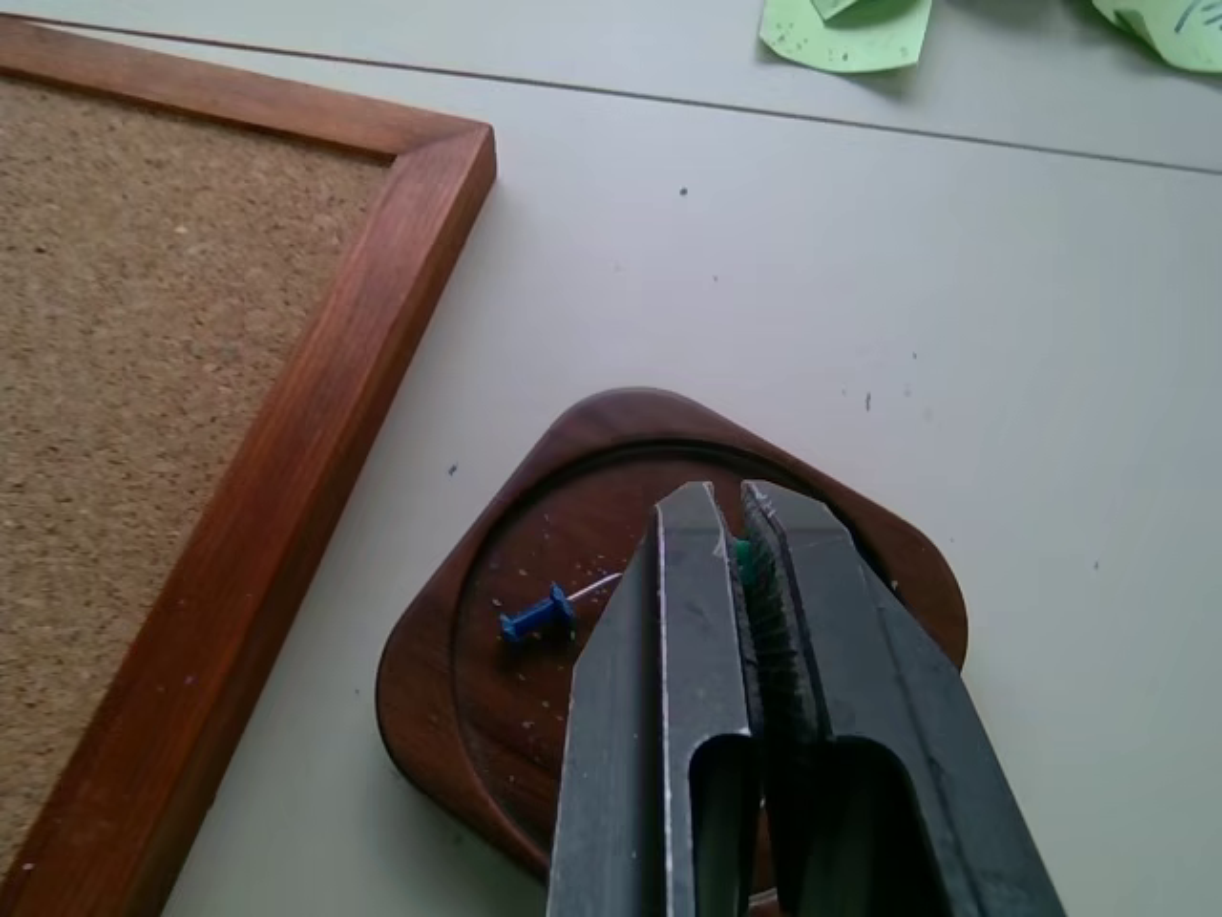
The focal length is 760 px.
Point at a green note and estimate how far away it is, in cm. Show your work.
Pixel: (871, 37)
Opposite edges: (760, 36), (923, 36)
Size in pixels = 923 − 760 = 163 px
Real size ≈ 4.7 cm
Distance from the camera = focal length × real size / size in pixels = 760 × 4.7 / 163 = 21.9 cm
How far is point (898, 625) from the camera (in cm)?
6.9
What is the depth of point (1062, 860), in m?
0.13
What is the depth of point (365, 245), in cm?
17.0
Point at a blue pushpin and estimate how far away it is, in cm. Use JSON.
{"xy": [548, 612], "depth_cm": 13.4}
